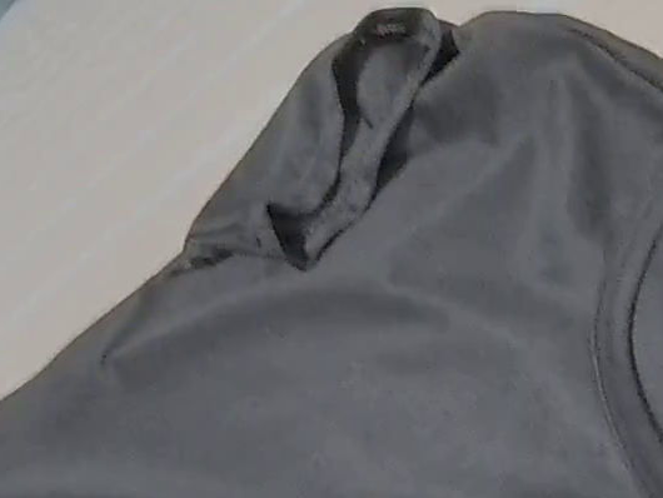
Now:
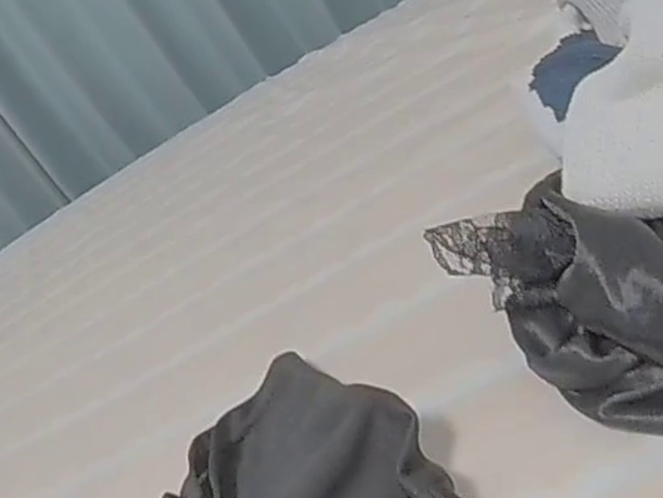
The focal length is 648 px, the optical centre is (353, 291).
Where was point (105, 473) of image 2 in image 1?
[179, 111]
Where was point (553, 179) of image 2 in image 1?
out of view
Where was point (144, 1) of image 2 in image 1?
out of view
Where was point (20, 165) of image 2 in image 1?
out of view
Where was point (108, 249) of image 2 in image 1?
out of view
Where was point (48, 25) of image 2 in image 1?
out of view
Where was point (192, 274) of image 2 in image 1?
out of view
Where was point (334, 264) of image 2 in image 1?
out of view
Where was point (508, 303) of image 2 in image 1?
out of view
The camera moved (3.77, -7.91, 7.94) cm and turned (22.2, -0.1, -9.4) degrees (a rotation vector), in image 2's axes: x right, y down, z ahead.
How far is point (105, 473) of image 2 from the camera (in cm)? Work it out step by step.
Same point in image 1: (179, 111)
Lens distortion: too large to triangulate
Estimated depth ≈ 36.6 cm
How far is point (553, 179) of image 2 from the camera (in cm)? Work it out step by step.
Same point in image 1: out of view, so can't triangulate
Estimated depth ≈ 28.7 cm
